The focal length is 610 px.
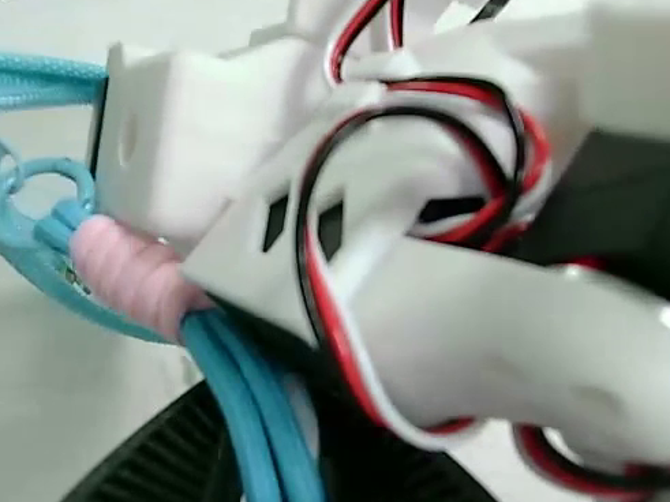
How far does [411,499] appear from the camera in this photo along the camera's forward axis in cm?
8.7

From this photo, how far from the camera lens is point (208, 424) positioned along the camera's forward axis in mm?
108

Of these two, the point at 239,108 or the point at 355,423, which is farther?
the point at 239,108

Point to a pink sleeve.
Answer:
(130,281)

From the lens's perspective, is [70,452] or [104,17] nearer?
[70,452]

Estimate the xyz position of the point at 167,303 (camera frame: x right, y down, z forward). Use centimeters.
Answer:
(-3.6, 1.1, 13.2)

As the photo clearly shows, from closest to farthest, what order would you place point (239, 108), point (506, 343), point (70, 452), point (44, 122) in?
point (506, 343), point (239, 108), point (70, 452), point (44, 122)

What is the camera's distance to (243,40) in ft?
1.517

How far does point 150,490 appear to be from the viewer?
0.292 feet

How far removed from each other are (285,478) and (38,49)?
0.486m

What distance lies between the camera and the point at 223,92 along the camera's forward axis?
0.139 metres

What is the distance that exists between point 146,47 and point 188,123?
1.228 ft

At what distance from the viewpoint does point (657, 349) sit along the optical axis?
7.2cm

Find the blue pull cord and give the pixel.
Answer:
[266,424]

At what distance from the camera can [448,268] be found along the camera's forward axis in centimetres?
9.1

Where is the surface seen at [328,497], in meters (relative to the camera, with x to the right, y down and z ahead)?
(-0.001, 0.040, 0.098)

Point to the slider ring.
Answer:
[48, 179]

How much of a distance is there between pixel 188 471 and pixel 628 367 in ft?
0.213

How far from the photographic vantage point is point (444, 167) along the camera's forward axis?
10.0 centimetres

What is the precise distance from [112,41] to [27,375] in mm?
262
